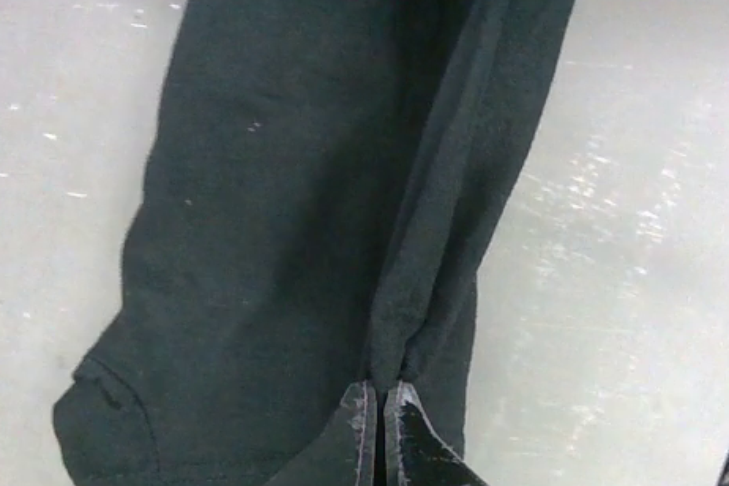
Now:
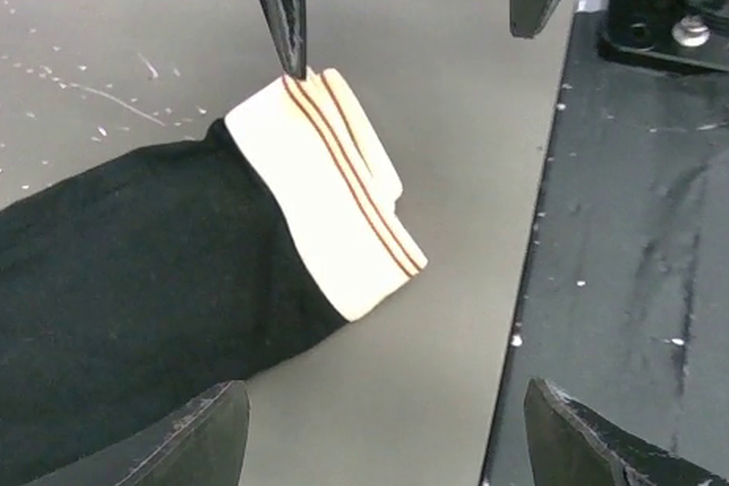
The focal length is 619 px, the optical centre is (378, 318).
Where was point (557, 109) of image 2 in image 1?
out of view
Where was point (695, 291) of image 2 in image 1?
out of view
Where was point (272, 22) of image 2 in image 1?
moved
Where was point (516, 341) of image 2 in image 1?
out of view
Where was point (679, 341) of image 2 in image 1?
out of view
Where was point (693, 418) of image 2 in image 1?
out of view
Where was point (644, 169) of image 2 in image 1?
out of view
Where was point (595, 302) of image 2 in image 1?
out of view
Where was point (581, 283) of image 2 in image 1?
out of view
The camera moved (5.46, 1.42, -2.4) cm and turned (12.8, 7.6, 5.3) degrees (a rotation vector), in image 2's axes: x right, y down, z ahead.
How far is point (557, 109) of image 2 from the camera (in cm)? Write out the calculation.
In image 1: out of view, so can't triangulate
Estimated depth: about 25.2 cm
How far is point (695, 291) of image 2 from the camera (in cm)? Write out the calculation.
In image 1: out of view, so can't triangulate
Estimated depth: about 22.6 cm
